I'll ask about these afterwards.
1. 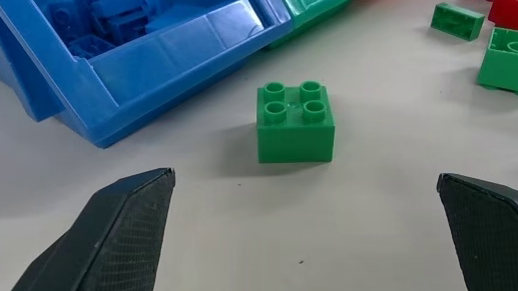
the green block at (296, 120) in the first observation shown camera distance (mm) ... 161
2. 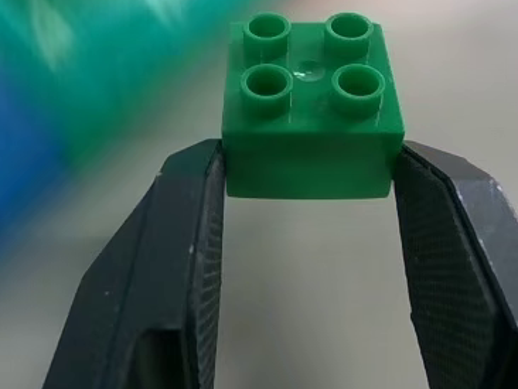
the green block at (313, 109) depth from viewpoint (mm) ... 100
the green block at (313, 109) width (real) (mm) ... 32
